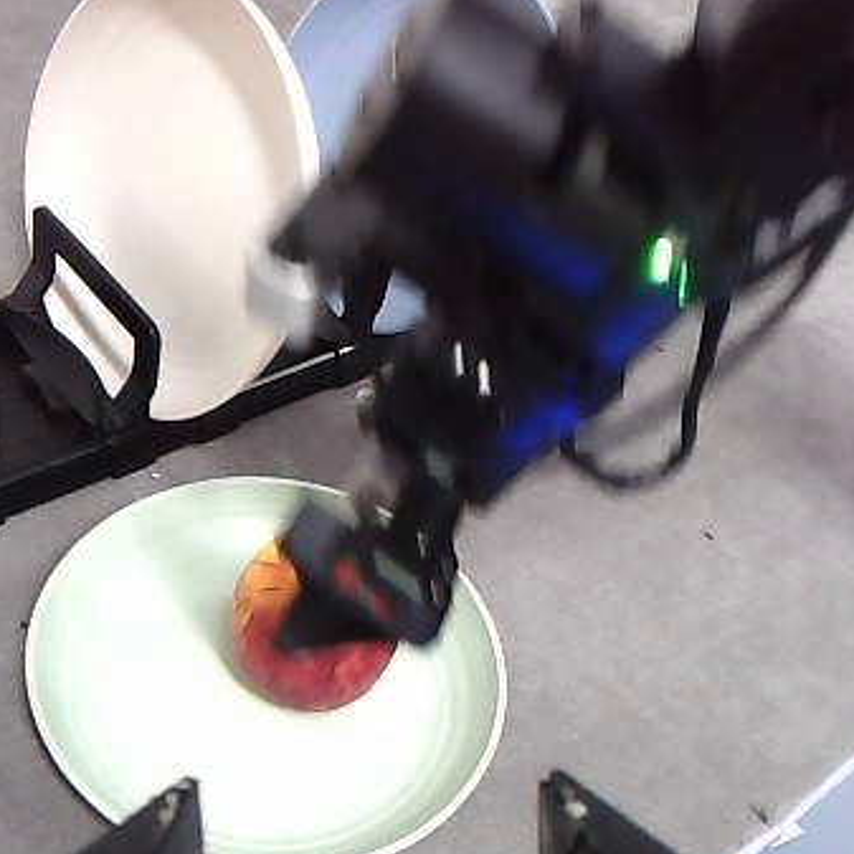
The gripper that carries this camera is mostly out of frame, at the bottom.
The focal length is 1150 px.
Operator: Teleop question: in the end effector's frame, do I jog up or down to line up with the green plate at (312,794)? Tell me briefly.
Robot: Move down.
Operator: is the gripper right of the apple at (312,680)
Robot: Yes
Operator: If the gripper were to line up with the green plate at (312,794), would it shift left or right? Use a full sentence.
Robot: From the hand's current position, the green plate at (312,794) is to the left.
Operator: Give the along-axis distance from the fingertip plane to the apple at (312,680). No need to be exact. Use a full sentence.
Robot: Moving straight along its axis, the tool tip reaches the level of the apple at (312,680) after 309 mm.
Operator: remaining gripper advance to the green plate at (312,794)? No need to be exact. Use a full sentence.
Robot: Along where the gripper points, the separation between its tips and the green plate at (312,794) is 298 mm.
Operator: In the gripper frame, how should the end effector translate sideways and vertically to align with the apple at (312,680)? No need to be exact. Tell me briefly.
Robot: Move 25 mm to the left and 130 mm down.
